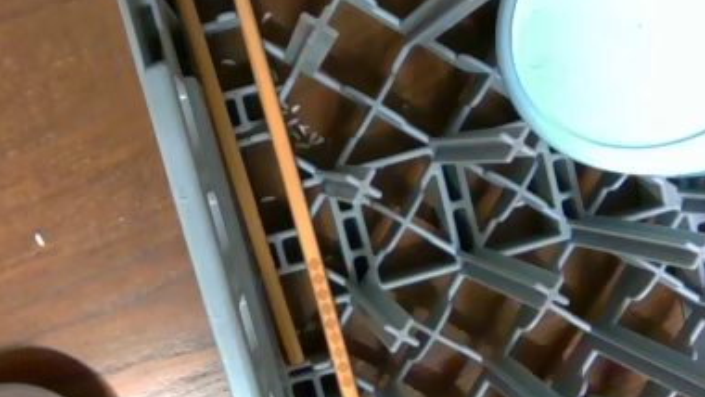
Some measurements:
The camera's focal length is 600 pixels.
The scene depth at point (679,56) is 20.6cm.
The light-blue bowl at (653,19) lies at roughly 20.8cm from the camera.
Point (91,164) lies at roughly 27.3cm from the camera.
From the viewpoint of this photo, the chopsticks at (288,167) are 26.2cm away.
